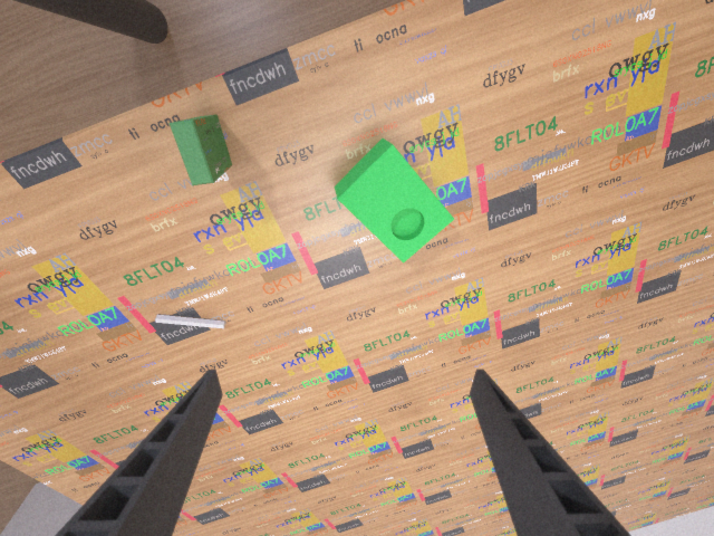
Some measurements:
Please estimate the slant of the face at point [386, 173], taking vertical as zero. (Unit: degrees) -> 90
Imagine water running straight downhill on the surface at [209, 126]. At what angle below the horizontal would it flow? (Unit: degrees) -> 90
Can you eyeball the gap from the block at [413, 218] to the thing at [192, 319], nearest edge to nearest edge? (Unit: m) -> 0.158
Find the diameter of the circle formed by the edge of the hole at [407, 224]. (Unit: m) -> 0.025
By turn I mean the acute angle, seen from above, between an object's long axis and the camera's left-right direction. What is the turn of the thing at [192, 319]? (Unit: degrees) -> 14
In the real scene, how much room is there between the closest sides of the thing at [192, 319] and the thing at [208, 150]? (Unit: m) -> 0.137
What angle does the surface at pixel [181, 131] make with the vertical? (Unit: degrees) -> 90
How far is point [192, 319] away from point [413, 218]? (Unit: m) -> 0.212
